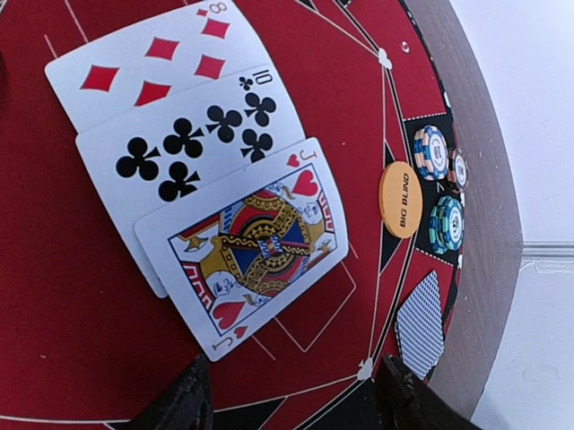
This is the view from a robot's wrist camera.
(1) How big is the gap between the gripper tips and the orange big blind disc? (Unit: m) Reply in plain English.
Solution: The fingertips are 0.127m from the orange big blind disc.
